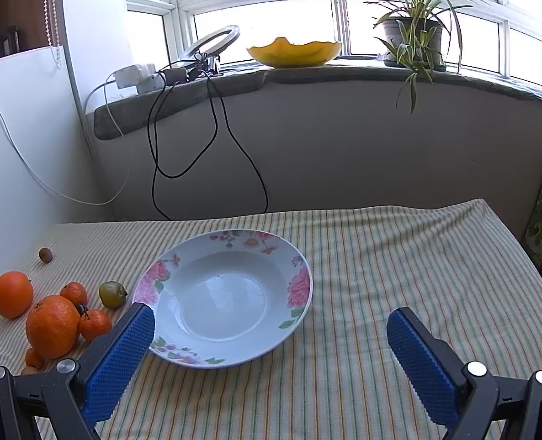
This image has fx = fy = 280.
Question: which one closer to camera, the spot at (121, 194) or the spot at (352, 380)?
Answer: The spot at (352, 380)

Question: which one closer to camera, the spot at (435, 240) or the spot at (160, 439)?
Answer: The spot at (160, 439)

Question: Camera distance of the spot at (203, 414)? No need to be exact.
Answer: Approx. 0.18 m

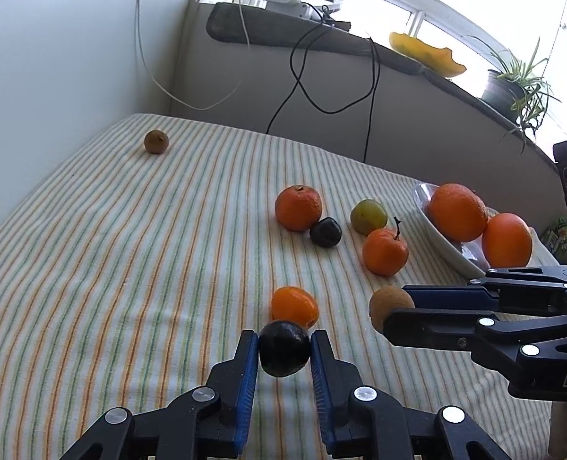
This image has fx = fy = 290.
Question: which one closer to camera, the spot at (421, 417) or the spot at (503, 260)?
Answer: The spot at (421, 417)

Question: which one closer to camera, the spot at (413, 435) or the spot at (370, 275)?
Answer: The spot at (413, 435)

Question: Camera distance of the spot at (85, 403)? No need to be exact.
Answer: Approx. 0.09 m

